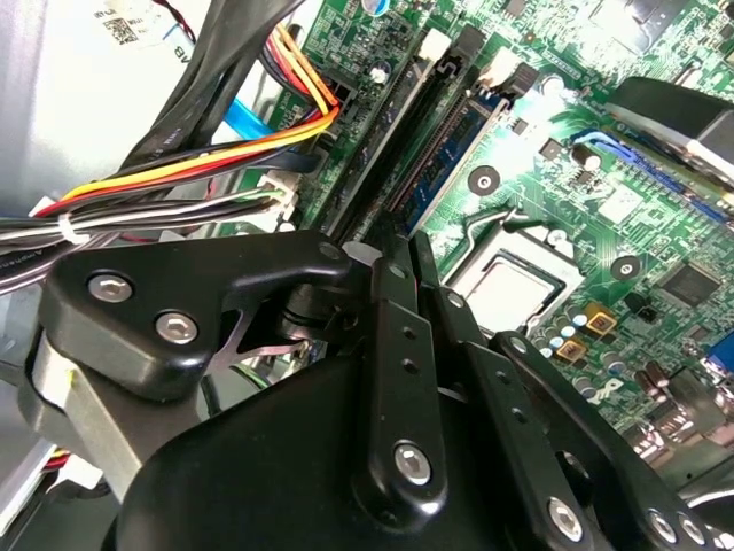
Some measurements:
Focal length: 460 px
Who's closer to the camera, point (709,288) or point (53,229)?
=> point (53,229)
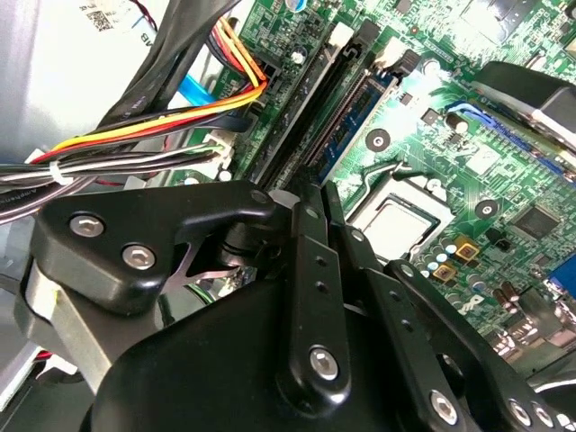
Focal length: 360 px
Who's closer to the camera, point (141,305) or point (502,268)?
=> point (141,305)
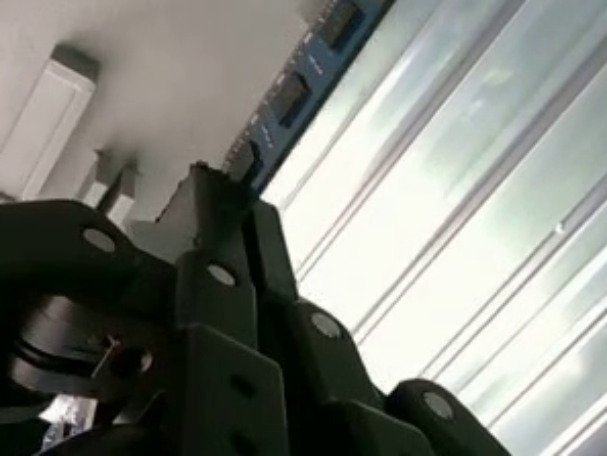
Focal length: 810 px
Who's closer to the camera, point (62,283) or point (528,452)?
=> point (62,283)
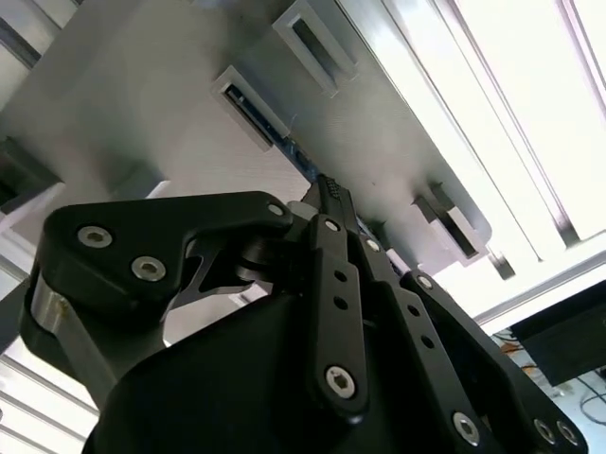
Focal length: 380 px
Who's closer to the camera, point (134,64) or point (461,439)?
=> point (461,439)
